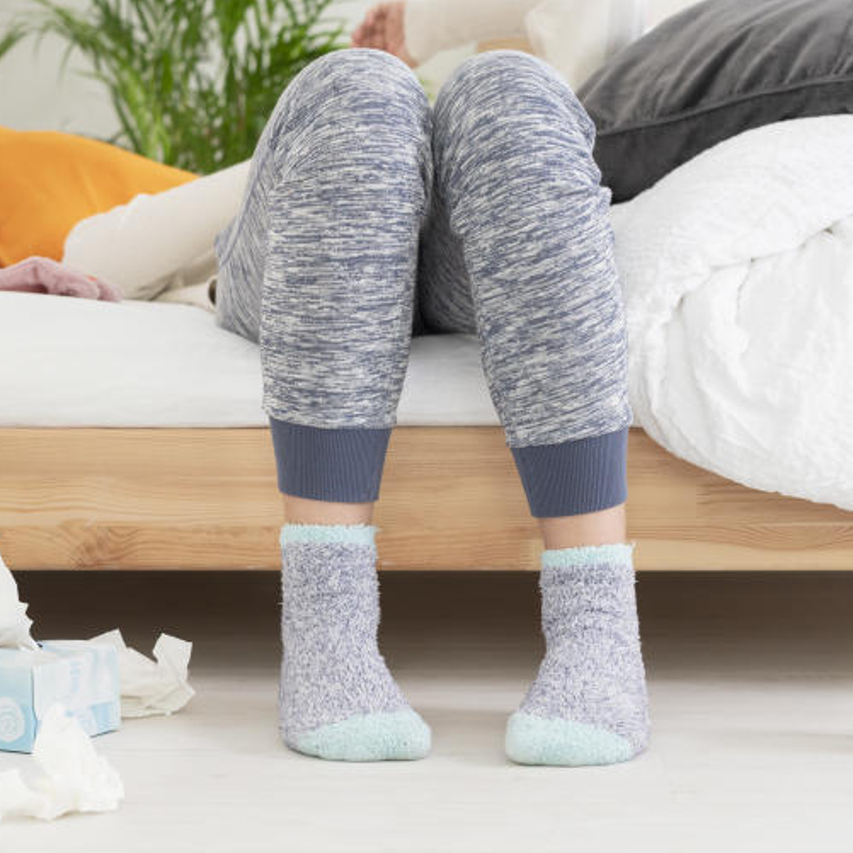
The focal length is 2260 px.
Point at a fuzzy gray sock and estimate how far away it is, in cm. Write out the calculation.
Position in the image: (337, 651)
Endpoints: (312, 525), (360, 760)
Span in pixels = √((360 - 312)² + (760 - 525)²) = 240 px
Actual span ≈ 17.3 cm
Distance = focal length × actual span / span in pixels = 2260 × 17.3 / 240 = 162.9 cm
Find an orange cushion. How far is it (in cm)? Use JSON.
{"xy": [31, 183], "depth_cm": 248.4}
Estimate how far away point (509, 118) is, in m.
1.605
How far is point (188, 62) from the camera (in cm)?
335.1
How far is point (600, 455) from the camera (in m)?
1.624
